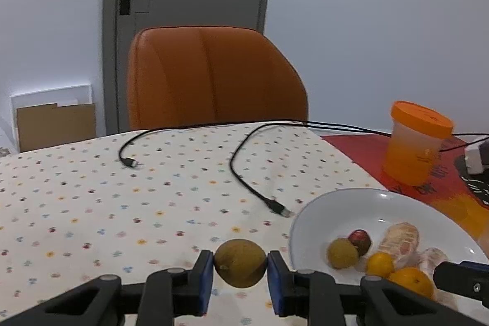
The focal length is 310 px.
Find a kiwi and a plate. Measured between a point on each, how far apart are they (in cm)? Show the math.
Kiwi: pixel (240, 262), depth ≈ 14.2 cm
Plate: pixel (312, 223), depth ≈ 26.3 cm
Offset in the image plane ≈ 6.2 cm
Depth offset = 26.3 - 14.2 = 12.1 cm
Total distance = √(offset in the image plane² + depth offset²) = √(6.2² + 12.1²) = 13.6 cm
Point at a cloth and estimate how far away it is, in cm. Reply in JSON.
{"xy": [39, 223], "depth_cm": 26.2}
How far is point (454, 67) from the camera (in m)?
0.671
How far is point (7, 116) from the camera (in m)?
1.248
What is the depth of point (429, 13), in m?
0.689
